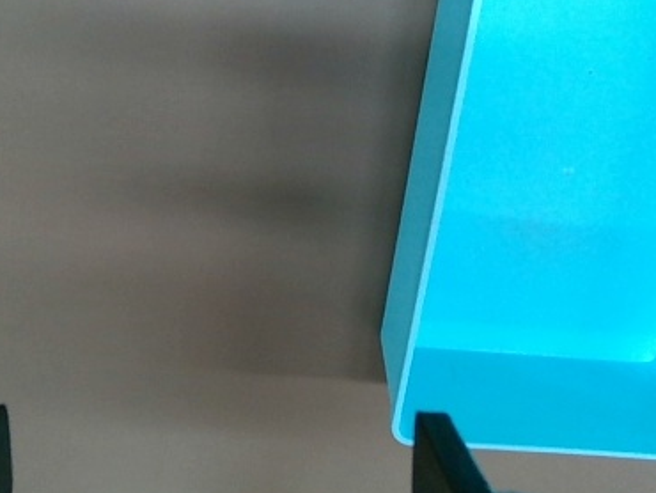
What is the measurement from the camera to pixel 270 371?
54.7 centimetres

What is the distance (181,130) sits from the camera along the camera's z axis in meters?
0.460

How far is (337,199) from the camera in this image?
1.617 feet

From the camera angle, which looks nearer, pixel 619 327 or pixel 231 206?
pixel 231 206

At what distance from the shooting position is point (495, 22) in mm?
451

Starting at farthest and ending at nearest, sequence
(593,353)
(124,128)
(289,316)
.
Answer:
(593,353), (289,316), (124,128)

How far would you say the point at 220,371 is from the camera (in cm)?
54.3

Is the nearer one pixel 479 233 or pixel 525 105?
pixel 525 105

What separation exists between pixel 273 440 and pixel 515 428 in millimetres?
197

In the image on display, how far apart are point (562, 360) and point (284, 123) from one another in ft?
0.946

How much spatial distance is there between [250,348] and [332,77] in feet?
0.715

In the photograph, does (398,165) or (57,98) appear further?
(398,165)

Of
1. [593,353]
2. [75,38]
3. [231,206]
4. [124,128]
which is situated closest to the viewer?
[75,38]

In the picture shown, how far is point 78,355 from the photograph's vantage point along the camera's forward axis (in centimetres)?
52.5

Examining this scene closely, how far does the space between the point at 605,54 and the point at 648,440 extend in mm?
260

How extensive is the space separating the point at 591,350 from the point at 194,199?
33.1 cm

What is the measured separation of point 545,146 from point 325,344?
218mm

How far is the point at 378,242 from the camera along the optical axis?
1.672 feet

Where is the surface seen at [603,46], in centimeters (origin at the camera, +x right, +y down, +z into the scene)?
(18.4, -13.4, 46.6)

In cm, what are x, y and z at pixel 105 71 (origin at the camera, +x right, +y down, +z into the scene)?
(-14.8, -11.6, 43.8)

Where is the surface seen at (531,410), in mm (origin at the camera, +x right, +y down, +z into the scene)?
(139, 112, 501)

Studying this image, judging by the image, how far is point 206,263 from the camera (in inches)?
19.82

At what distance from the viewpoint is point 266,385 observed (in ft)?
1.813
